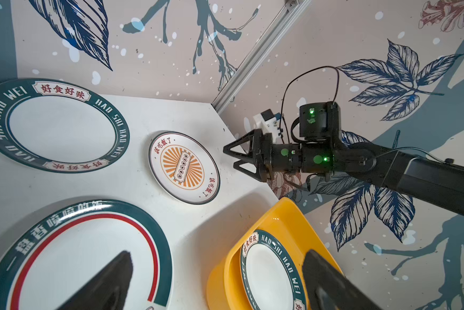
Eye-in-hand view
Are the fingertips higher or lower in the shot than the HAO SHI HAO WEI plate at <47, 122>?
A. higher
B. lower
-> B. lower
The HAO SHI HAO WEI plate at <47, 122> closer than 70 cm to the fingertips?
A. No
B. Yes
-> B. Yes
